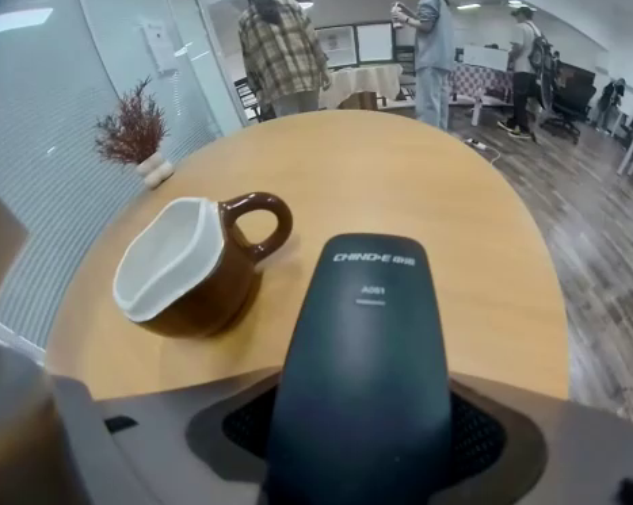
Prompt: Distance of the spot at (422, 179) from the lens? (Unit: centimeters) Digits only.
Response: 19.9

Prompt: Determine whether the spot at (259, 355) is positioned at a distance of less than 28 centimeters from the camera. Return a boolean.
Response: true

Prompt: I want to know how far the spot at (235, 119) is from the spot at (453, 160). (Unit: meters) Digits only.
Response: 2.685

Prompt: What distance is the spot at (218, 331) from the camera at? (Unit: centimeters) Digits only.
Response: 14.7

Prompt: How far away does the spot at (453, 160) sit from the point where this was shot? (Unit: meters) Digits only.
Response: 0.210

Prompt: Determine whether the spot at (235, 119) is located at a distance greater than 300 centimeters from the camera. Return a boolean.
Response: false

